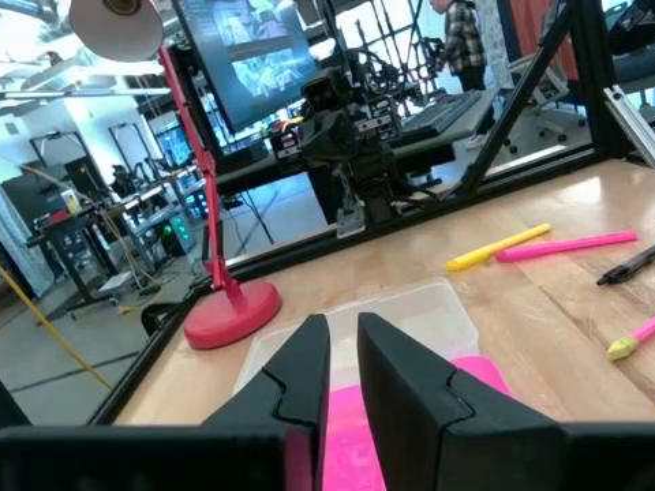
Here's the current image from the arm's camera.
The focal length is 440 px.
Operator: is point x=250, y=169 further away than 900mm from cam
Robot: Yes.
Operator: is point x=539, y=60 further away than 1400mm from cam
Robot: No.
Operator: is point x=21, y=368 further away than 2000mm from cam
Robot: Yes.
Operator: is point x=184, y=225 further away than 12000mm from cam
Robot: No.
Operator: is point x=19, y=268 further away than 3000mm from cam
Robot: Yes.
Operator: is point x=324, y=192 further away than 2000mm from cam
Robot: No.
